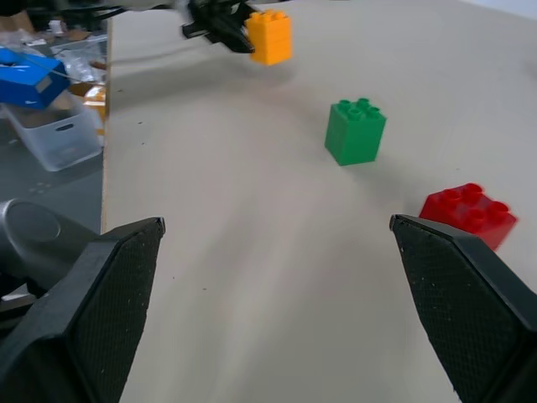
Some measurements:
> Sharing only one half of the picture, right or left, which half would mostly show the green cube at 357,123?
right
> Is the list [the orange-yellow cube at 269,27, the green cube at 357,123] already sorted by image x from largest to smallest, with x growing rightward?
no
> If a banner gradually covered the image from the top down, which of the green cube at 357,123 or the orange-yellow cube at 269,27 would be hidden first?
the orange-yellow cube
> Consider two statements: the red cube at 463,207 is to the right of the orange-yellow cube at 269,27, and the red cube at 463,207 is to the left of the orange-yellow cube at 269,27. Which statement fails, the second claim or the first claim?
the second claim
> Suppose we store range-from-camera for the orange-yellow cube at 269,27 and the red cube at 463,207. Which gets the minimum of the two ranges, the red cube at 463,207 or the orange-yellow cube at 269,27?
the red cube
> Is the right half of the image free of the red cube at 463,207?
no
